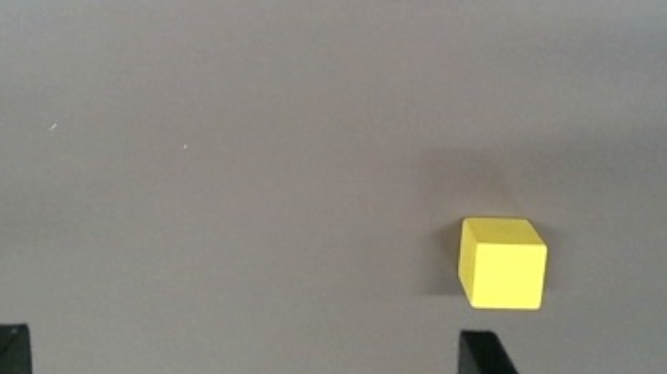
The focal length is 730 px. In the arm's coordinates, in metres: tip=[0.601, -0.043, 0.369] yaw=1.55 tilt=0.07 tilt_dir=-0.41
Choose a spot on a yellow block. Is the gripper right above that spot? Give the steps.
Yellow block: at (502, 260)
Where the gripper would land: (294, 72)
Offset right in the picture ≈ 0.145 m
Offset up in the picture ≈ -0.123 m
Picture right, in the arm's axes = (cos(yaw), sin(yaw)) = (cos(1.55), sin(1.55)) = (0.021, 1.000)
Picture up, in the arm's axes = (-sin(yaw), cos(yaw)) = (-1.000, 0.021)
Move = offset right × picture right + offset up × picture up = 0.145 × (0.021, 1.000) + (-0.123) × (-1.000, 0.021) = (0.126, 0.142) m
Goal = tip + move = (0.601, -0.043) + (0.126, 0.142) = (0.727, 0.099) m
Distance to move = √(0.126² + 0.142²) = 0.190 m
Lined up (within 0.02 m)? 0.190 ≥ 0.02, so no
